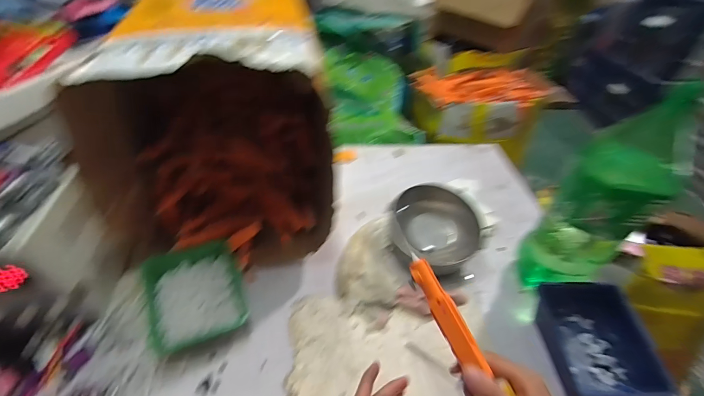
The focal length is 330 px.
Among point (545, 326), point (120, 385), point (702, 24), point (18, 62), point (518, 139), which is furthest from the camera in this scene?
point (702, 24)

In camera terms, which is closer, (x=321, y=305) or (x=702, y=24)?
(x=321, y=305)

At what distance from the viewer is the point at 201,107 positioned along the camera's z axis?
52.9 cm

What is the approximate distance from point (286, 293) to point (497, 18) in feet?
3.159

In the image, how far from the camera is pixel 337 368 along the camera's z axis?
16.09 inches

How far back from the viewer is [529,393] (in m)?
0.295

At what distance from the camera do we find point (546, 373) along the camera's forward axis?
433 mm

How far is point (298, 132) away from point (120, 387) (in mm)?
400

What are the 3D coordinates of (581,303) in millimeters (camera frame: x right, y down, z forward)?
(325, 150, 470)

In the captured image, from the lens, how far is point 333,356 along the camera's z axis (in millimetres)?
419

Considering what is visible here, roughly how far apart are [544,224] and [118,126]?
1.868ft

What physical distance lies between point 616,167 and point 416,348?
0.345 m

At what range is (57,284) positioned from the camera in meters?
0.361

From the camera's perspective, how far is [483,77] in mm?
1004

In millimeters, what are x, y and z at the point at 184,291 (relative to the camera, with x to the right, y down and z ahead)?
(-220, 123, 438)

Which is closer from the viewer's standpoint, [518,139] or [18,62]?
[18,62]

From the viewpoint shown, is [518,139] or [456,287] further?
[518,139]

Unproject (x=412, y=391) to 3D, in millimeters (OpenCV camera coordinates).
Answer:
(72, 231, 397)

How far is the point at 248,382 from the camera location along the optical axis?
394 millimetres

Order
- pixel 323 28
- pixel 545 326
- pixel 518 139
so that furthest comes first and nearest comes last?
1. pixel 323 28
2. pixel 518 139
3. pixel 545 326

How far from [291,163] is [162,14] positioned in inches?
10.06

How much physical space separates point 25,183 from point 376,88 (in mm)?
912

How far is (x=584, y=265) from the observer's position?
1.554 feet
